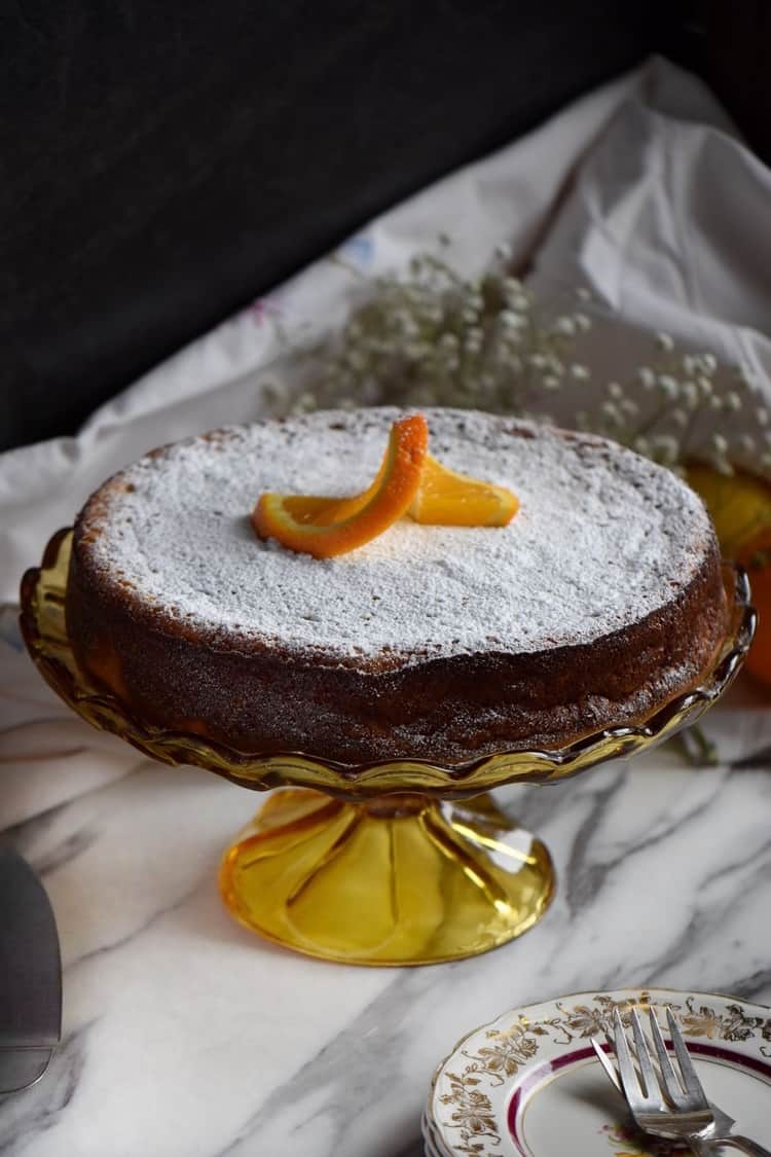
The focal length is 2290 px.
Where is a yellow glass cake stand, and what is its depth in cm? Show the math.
Pixel: (373, 814)
Opposite edges: (44, 675), (547, 854)
Size in the image = sqrt((547 - 44)^2 + (854 - 675)^2) = 534 px
True size: about 20.1 cm
Depth = focal length * true size / size in the image = 2290 * 20.1 / 534 = 86.2 cm
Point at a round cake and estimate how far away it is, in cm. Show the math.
Pixel: (399, 593)
Opposite edges: (71, 593), (723, 593)
Size in the image = 723 - 71 = 652 px
True size: about 22.7 cm
Depth = focal length * true size / size in the image = 2290 * 22.7 / 652 = 79.7 cm
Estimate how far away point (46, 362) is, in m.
0.979
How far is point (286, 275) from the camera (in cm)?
109.1
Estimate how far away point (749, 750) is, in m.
0.983
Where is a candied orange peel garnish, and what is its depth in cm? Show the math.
Pixel: (383, 500)
Opposite edges: (254, 528), (509, 491)
Size in the image = sqrt((509 - 254)^2 + (528 - 491)^2) = 258 px
True size: about 9.2 cm
Depth = focal length * true size / size in the image = 2290 * 9.2 / 258 = 81.7 cm
